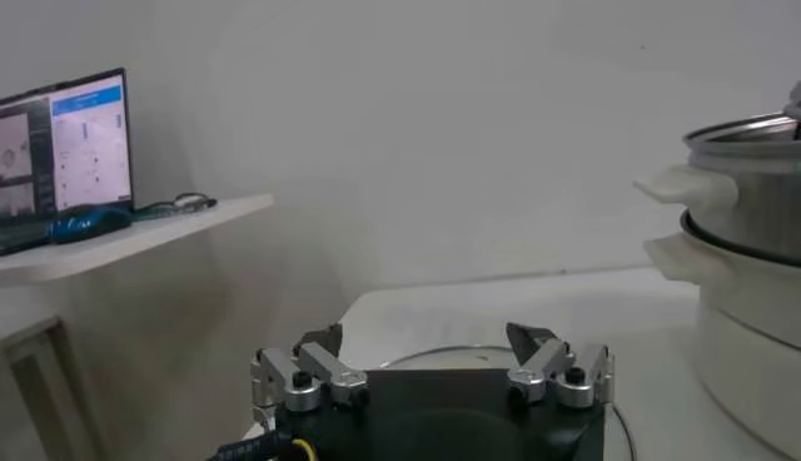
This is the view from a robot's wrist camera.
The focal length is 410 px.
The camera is 0.26 metres above the tabletop.
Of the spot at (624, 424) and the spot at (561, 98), the spot at (624, 424) is lower.
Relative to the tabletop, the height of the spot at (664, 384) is 0.00 metres.
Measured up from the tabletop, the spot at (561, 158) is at 0.18 metres.
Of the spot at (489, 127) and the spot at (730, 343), the spot at (489, 127) is higher.
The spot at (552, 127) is 0.23 metres above the tabletop.
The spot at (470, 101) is 0.29 metres above the tabletop.
